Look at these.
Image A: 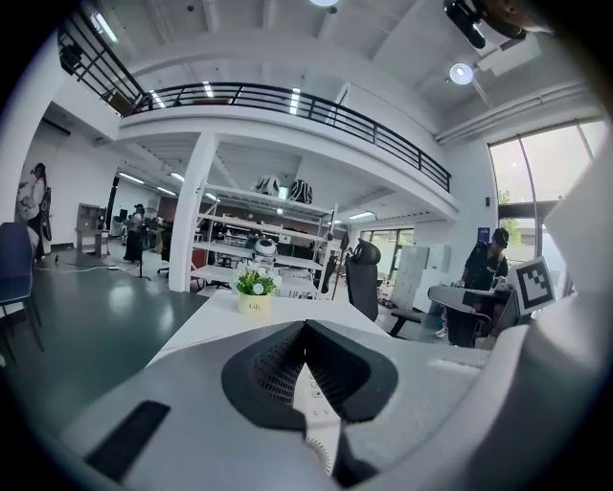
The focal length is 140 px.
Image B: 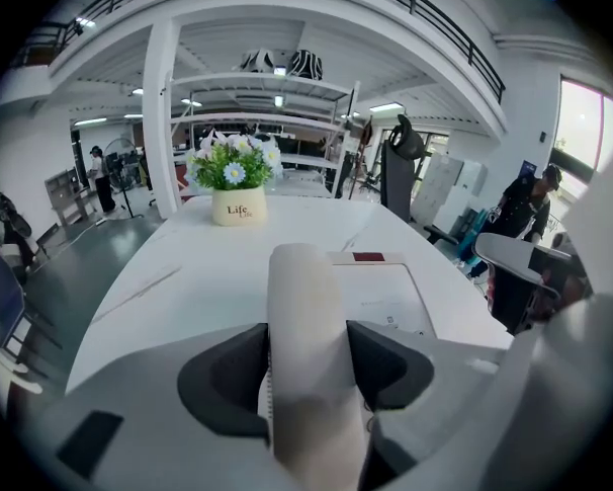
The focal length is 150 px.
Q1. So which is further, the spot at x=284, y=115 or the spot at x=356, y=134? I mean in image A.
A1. I'd go with the spot at x=356, y=134.

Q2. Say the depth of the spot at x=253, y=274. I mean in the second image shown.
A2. I'd say 0.21 metres.

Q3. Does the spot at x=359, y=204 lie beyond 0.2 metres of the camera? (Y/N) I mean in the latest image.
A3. Y

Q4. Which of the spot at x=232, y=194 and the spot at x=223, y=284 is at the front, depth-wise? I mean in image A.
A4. The spot at x=232, y=194.

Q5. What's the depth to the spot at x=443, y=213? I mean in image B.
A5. It's about 2.54 metres away.

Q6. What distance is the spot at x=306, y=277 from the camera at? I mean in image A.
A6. About 2.69 metres.

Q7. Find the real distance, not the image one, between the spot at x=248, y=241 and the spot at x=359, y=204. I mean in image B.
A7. Somewhere around 0.41 metres.

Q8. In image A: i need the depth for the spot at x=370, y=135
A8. Roughly 2.13 metres from the viewpoint.

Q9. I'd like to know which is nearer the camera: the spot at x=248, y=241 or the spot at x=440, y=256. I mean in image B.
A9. The spot at x=248, y=241 is closer.

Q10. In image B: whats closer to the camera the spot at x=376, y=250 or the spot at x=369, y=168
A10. Looks like the spot at x=376, y=250.

